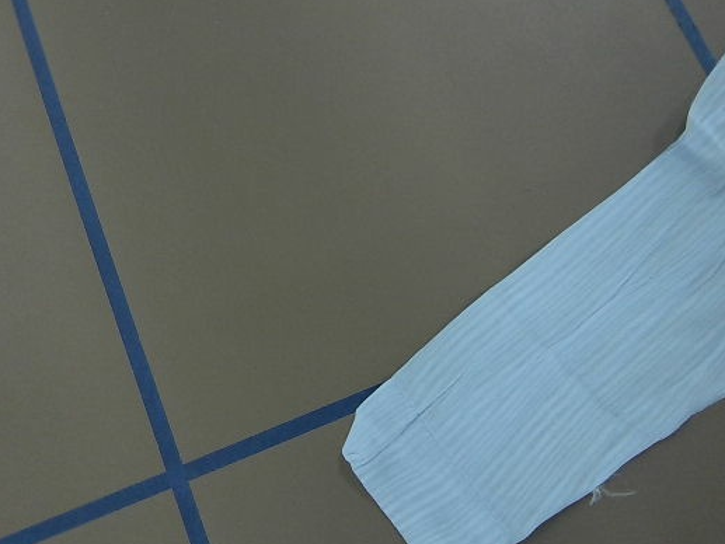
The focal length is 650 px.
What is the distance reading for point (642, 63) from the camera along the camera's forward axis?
420 millimetres

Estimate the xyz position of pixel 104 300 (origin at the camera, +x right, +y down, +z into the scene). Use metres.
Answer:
(-0.154, 0.017, 0.387)

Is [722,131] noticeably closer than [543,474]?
No

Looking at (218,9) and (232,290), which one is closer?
(232,290)

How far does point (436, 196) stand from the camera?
0.401m

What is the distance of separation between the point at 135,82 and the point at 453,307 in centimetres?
24.8

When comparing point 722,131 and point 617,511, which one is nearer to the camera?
point 617,511

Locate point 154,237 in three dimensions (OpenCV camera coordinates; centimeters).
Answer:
(-12.7, -2.1, 39.5)

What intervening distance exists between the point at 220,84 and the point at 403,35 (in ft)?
0.400

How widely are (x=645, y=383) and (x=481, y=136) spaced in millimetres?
176

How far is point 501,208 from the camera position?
0.400 meters

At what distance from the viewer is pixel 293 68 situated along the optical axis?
418 millimetres

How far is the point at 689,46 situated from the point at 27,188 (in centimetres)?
43.0

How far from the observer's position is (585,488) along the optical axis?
0.367m

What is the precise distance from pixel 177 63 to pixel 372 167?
144 mm

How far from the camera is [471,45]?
422mm

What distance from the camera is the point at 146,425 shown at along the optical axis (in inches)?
14.68

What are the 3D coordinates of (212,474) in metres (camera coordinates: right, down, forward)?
(-0.085, 0.115, 0.368)

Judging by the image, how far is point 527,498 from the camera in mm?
365

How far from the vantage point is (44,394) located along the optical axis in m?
0.376

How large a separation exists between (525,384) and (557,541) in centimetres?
8.6
